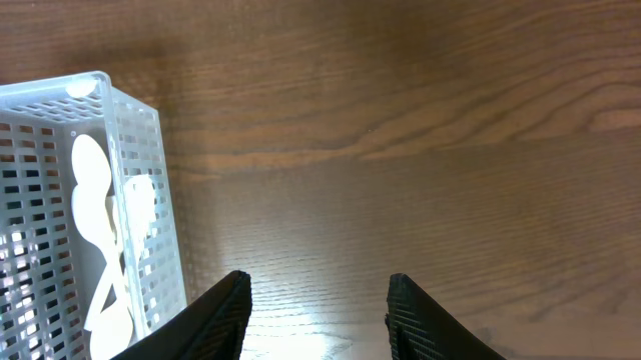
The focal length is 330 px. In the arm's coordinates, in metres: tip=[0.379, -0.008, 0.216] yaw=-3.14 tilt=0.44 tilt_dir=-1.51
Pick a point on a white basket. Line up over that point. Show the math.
White basket: at (54, 109)
Going straight down, the gripper lands at: (324, 216)
Error right in the image ~ -0.233 m
Error up in the image ~ 0.094 m
Image right, in the arm's axes = (cos(yaw), sin(yaw)) = (cos(-3.14), sin(-3.14)) = (-1.000, -0.002)
Image up, in the arm's axes = (-sin(yaw), cos(yaw)) = (0.002, -1.000)
Move = error right * image right + error up * image up = -0.233 * (-1.000, -0.002) + 0.094 * (0.002, -1.000) = (0.233, -0.094) m
Goal = tip + move = (0.379, -0.008) + (0.233, -0.094) = (0.612, -0.102) m
Length of the move = sqrt(0.233**2 + (-0.094)**2) = 0.251 m
Lined up already (within 0.02 m)? 0.251 >= 0.02, so no
